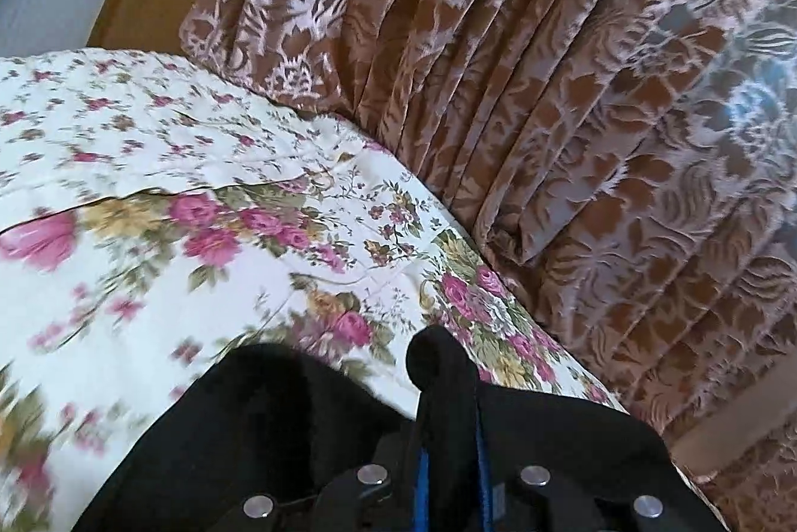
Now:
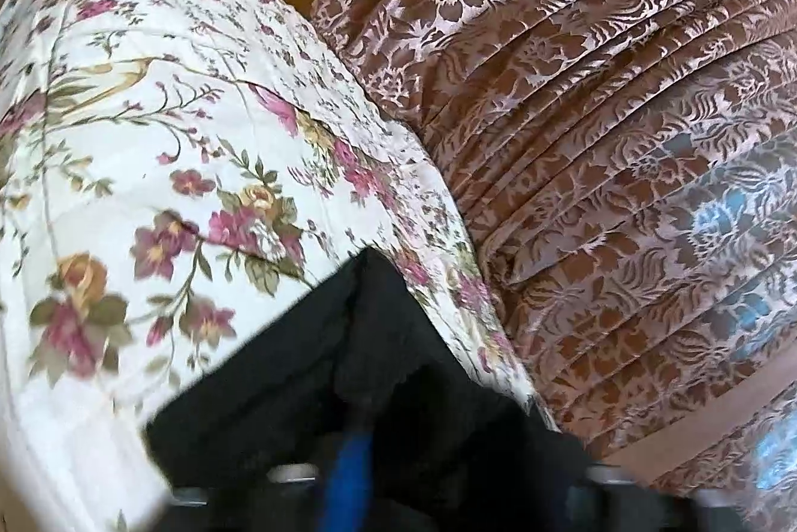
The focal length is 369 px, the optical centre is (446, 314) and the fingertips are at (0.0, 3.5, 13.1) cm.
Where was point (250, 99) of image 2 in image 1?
out of view
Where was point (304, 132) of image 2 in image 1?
[97, 234]
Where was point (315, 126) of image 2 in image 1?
[129, 206]
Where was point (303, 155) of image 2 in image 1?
[83, 279]
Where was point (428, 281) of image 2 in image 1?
[372, 332]
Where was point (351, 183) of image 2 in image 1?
[195, 257]
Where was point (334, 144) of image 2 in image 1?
[168, 211]
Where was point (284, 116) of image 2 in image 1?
[42, 246]
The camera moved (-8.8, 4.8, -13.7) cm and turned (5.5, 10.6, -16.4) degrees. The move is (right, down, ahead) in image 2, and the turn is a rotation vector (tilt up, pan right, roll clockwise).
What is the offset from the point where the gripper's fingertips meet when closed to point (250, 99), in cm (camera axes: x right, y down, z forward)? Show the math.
In image 1: out of view, so can't triangulate
Depth by eye ≈ 16.7 cm
Right of the camera ≈ -11.5 cm
Down from the camera ≈ -12.6 cm
From the fingertips = (right, down, depth) - fingertips = (-11.5, -12.6, 16.7) - (0.0, 3.5, 13.1) = (-11.5, -16.1, 3.6) cm
Between the fingers? no
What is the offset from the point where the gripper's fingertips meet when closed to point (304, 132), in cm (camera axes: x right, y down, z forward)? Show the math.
In image 1: (97, 234)
Lens distortion: too large to triangulate
Depth by eye ≈ 22.6 cm
Right of the camera ≈ -10.1 cm
Down from the camera ≈ -12.9 cm
From the fingertips = (right, down, depth) - fingertips = (-10.1, -12.9, 22.6) - (0.0, 3.5, 13.1) = (-10.1, -16.4, 9.5) cm
Between the fingers? no
